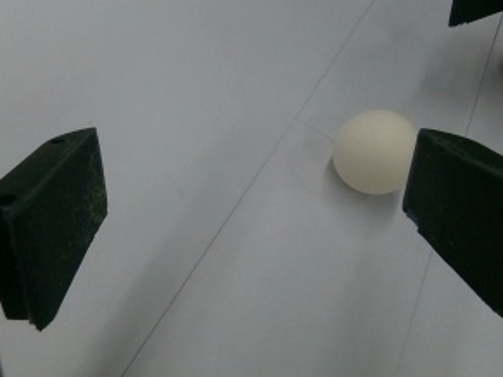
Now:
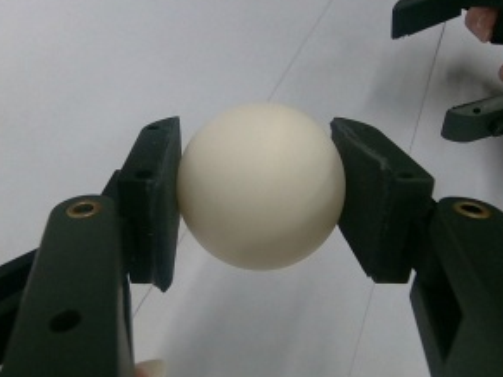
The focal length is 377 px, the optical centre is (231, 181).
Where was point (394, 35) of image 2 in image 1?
[452, 22]
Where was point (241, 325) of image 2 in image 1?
[292, 305]
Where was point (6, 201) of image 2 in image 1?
hidden
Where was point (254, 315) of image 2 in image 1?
[306, 296]
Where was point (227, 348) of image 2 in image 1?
[278, 326]
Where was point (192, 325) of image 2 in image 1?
[244, 302]
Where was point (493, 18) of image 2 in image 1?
out of view
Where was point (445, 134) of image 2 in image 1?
out of view
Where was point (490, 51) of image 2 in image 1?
out of view
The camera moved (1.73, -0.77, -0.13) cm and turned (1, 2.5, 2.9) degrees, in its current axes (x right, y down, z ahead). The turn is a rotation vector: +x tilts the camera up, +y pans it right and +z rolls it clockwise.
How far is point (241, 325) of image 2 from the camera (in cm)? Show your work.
Same point in image 1: (292, 305)
Lens distortion: small
With the camera's turn undone = (292, 305) rotated by (-1, -2.5, -2.9) degrees = (282, 309)
Shift in x = 282 - 241 = 41 px
Pixels from centre = 282 - 231 = 51 px
Depth = (focal length · move right - pixels from centre · move ahead) / shift = (377 · 1.73 - 51 · (-0.13)) / 41 = (652.21 - (-6.63)) / 41 = 658.84 / 41 = 16.1 cm
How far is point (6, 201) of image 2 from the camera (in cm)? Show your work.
Same point in image 1: hidden, so can't triangulate
Depth by eye ≈ 16.5 cm
